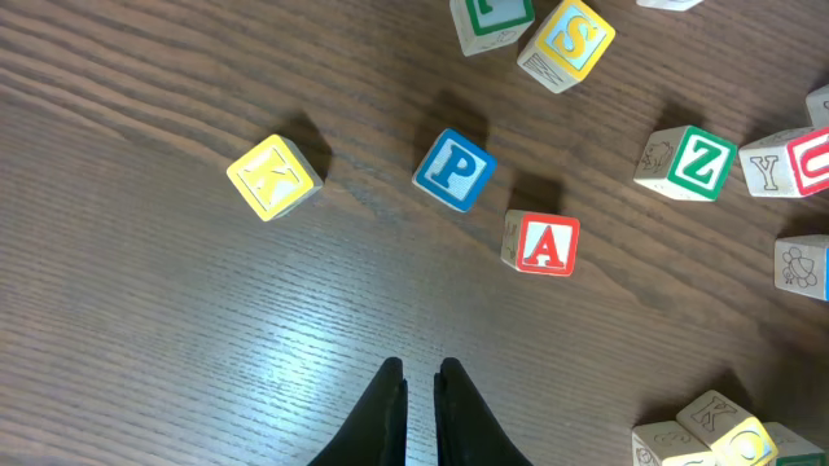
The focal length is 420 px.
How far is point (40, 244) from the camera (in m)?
0.219
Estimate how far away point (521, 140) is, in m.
0.231
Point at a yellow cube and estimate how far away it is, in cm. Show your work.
Position in the image: (275, 179)
Opposite edges: (245, 199), (302, 156)
Apparent span = √((302 − 245)² + (199 − 156)²) = 71 px
Real span ≈ 3.3 cm
Distance from the camera = focal length × real span ÷ apparent span = 420 × 3.3 ÷ 71 = 19.5 cm
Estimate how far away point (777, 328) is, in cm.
25.4
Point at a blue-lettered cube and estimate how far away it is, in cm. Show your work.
Position in the image: (454, 174)
Opposite edges: (437, 199), (472, 144)
Apparent span = √((472 − 437)² + (199 − 144)²) = 65 px
Real span ≈ 3.1 cm
Distance from the camera = focal length × real span ÷ apparent span = 420 × 3.1 ÷ 65 = 20.0 cm
